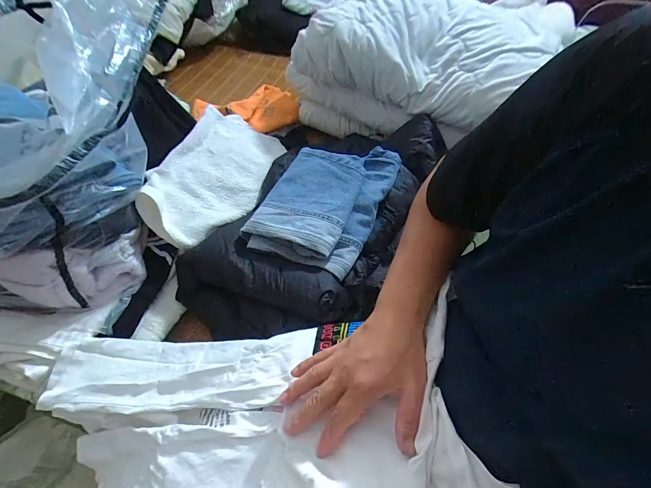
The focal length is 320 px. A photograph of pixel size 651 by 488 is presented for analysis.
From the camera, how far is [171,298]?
549 mm

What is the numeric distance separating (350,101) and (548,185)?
525mm

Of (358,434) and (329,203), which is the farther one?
(329,203)

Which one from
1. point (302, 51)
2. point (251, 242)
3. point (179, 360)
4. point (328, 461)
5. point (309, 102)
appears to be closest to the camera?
point (328, 461)

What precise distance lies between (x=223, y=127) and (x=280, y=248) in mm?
331

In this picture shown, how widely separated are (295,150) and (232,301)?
346 millimetres

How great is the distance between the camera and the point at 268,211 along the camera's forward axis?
0.543m

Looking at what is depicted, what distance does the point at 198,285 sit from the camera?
0.543 m

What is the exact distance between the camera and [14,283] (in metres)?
0.415

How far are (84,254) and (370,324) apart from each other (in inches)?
16.34

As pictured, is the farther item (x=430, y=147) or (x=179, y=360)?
(x=430, y=147)

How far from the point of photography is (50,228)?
39.6 cm

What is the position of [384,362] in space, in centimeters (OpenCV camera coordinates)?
(5.5, 11.0, 30.0)

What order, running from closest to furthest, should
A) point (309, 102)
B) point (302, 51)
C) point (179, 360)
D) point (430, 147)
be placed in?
point (179, 360) → point (430, 147) → point (302, 51) → point (309, 102)

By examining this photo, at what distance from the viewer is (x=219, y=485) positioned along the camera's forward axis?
335 mm

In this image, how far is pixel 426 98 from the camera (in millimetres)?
655

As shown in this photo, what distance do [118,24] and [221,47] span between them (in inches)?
35.66

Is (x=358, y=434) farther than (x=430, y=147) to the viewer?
No

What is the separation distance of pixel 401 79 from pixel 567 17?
88.6cm

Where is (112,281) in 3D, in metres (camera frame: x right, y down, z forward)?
(-0.328, 0.057, 0.495)

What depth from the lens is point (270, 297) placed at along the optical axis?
477mm

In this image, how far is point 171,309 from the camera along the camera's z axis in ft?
1.788

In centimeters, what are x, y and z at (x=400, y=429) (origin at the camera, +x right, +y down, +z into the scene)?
(6.7, 16.5, 28.5)
